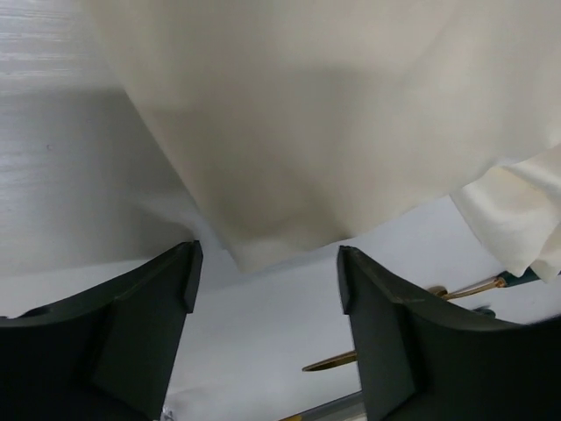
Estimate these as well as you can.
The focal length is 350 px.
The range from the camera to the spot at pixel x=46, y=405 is 62 mm.
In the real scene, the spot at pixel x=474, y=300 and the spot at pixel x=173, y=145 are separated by 295 mm, point to point.
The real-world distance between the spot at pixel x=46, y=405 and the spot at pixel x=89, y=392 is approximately 10 mm.
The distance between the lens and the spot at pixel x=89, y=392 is 71 mm.
